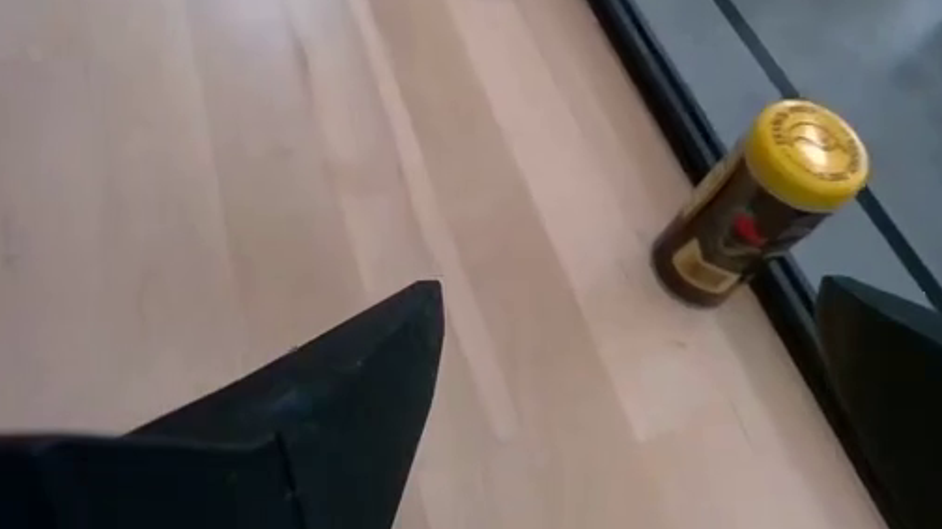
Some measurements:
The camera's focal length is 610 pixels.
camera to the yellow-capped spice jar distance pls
The yellow-capped spice jar is at a depth of 23.0 centimeters.
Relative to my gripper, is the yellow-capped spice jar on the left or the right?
With the gripper as reference, the yellow-capped spice jar sits to the right.
